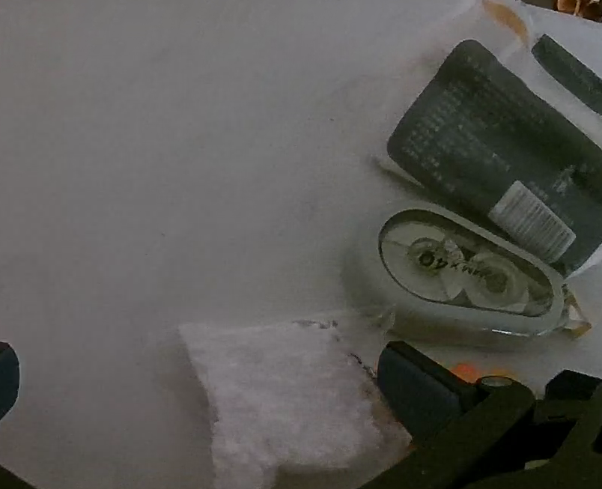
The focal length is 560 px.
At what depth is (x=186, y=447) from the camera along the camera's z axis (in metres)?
0.149

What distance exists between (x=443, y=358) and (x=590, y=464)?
11.2 centimetres

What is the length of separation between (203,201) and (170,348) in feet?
0.195

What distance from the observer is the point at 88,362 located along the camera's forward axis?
0.158m

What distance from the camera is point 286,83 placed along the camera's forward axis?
0.248 metres

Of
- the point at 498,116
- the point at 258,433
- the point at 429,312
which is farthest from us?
the point at 498,116

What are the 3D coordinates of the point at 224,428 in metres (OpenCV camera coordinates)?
(-0.019, 0.048, 0.139)

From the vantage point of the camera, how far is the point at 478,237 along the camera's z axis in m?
0.198

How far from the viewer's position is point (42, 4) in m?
0.259

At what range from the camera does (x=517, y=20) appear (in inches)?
7.43

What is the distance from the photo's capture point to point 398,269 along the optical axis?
7.21 inches

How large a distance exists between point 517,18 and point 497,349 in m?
0.120

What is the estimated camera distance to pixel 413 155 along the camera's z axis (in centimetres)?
21.1

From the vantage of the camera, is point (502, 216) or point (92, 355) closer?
point (92, 355)

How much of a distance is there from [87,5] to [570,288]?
27.0 centimetres

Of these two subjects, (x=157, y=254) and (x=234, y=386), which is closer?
(x=234, y=386)

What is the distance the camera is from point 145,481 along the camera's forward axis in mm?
141

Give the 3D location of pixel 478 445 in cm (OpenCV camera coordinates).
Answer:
(2.7, 3.0, 7.8)

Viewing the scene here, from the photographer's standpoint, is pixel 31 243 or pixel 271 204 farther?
pixel 271 204

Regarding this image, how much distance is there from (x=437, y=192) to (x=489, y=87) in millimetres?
44

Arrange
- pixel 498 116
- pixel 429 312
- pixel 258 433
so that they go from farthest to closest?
pixel 498 116 → pixel 429 312 → pixel 258 433

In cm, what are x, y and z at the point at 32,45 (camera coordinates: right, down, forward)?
(-12.8, -9.7, 23.7)

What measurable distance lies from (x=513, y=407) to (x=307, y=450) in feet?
0.213
